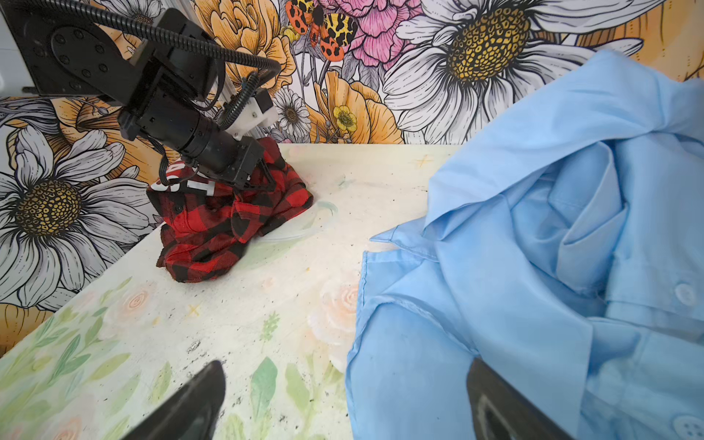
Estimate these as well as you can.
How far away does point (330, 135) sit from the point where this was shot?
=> 0.619 m
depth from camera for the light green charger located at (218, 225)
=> not found
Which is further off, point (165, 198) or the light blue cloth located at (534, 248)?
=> point (165, 198)
